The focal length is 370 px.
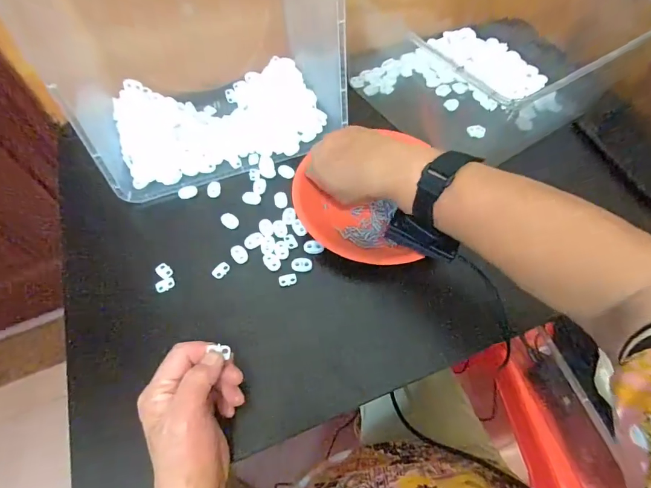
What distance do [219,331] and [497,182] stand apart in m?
0.300

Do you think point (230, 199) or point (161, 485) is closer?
point (161, 485)

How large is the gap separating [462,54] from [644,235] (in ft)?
1.485

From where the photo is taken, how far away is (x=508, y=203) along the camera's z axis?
0.302 m

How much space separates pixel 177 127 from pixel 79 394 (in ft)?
1.097

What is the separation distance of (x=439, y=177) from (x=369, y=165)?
2.90 inches

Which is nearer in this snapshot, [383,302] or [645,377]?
[645,377]

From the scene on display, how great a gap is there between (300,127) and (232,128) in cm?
9.3

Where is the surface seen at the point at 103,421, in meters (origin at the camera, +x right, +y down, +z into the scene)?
(-0.203, 0.162, 0.336)

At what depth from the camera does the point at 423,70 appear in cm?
57.3

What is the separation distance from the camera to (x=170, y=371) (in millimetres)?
281

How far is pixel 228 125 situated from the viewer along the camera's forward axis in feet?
1.661

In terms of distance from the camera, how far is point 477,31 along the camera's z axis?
616 mm

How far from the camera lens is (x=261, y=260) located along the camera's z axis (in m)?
0.409

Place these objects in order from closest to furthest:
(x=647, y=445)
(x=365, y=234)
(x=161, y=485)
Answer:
(x=647, y=445) → (x=161, y=485) → (x=365, y=234)

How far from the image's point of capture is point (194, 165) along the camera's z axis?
0.467 metres

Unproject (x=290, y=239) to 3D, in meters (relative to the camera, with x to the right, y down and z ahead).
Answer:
(-0.041, -0.005, 0.423)

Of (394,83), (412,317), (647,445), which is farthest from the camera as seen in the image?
(394,83)

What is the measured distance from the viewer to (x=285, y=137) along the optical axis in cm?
49.1

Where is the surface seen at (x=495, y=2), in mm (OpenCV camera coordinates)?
(280, -398, 603)

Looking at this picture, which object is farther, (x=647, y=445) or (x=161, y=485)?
(x=161, y=485)

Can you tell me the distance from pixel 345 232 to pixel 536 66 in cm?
42.3

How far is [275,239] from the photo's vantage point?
0.422 meters
